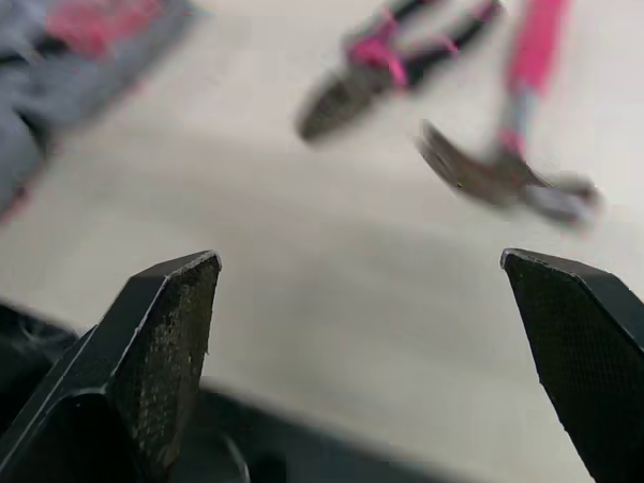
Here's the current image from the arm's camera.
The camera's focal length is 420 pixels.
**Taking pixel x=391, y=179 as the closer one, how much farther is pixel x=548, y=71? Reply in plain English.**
The extra depth of pixel x=548, y=71 over pixel x=391, y=179 is 3.1 cm.

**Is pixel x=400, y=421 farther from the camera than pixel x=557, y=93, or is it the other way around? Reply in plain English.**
Depth comparison of pixel x=400, y=421 and pixel x=557, y=93: the farther is pixel x=557, y=93.

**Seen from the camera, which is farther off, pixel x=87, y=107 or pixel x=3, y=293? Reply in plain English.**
Between pixel x=3, y=293 and pixel x=87, y=107, the one that lies farther from the camera is pixel x=87, y=107.

